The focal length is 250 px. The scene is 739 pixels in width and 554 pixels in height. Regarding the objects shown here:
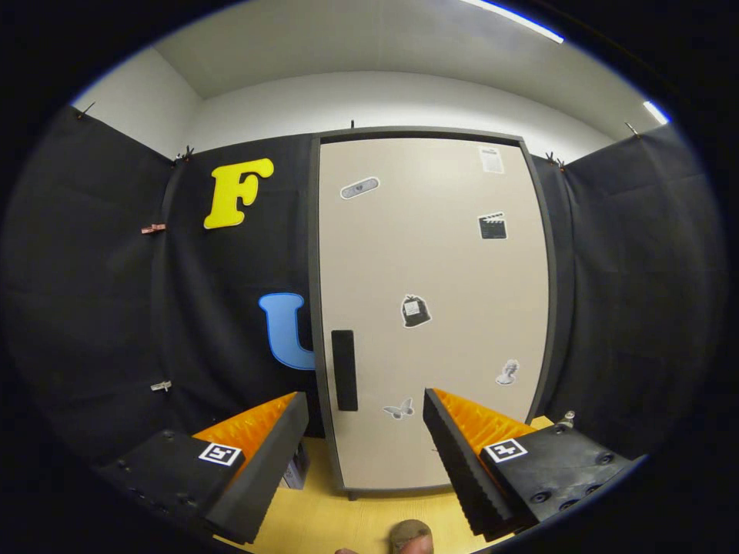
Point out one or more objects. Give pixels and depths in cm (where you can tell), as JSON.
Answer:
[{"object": "shoe cabinet", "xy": [433, 308], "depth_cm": 36.9}, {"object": "wooden floor", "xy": [329, 515]}]

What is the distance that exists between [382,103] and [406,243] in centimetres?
103.0

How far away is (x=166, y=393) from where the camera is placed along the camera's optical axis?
641mm

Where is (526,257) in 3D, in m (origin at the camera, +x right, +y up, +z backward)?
(0.258, 0.040, -0.359)

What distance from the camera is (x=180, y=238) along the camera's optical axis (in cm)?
75.3

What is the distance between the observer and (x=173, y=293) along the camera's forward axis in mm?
738

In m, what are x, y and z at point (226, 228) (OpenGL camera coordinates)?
(-0.503, 0.204, -0.778)

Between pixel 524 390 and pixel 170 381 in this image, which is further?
pixel 170 381

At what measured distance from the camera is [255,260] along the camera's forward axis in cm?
78.2

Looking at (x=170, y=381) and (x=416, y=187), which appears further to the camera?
(x=170, y=381)

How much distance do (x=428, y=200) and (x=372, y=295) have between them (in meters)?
0.19

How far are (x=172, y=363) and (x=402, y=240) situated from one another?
3.194ft

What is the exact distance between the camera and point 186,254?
755mm

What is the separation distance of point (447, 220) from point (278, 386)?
79.8 cm

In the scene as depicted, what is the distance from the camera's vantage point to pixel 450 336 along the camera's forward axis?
0.37 metres

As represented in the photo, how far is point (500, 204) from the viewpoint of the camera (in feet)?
1.19

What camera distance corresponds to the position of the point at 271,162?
80.5 cm
